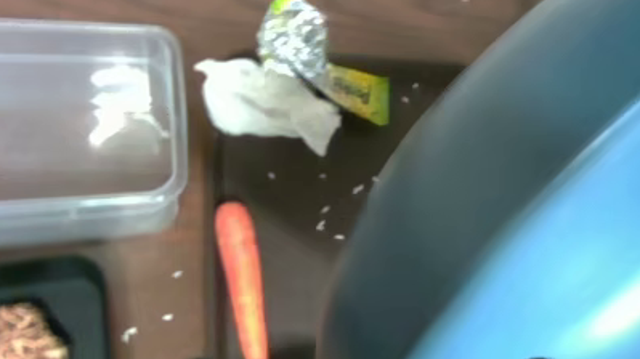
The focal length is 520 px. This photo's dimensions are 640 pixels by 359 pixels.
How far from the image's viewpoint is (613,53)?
0.084 metres

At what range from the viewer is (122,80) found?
16.59 inches

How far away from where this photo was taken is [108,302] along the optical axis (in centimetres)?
39.6

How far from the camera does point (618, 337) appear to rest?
21.5cm

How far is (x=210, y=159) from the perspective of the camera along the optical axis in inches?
17.81

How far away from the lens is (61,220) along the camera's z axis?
1.158ft

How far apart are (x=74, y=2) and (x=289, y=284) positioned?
0.317m

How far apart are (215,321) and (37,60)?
227 mm

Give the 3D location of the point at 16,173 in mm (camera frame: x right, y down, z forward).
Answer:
(-229, -4, 419)

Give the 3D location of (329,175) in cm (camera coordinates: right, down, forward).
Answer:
(1.0, -0.3, 46.7)

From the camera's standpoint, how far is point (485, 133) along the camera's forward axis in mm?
96

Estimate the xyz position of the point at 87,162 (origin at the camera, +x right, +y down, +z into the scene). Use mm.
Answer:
(-182, -13, 432)

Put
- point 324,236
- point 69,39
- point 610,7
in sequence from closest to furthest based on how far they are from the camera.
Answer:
point 610,7 → point 69,39 → point 324,236

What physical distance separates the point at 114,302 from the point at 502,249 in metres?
0.375

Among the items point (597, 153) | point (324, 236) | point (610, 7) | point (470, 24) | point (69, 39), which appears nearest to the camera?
point (597, 153)

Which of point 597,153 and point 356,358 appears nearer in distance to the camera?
point 597,153

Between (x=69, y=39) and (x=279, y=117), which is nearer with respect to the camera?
(x=69, y=39)

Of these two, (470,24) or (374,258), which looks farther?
(470,24)

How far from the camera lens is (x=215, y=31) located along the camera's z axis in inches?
19.98

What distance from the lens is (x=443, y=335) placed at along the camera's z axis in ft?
0.263

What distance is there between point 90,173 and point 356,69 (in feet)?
0.838

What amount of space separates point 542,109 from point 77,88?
1.336 ft

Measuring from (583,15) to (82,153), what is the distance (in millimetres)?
411
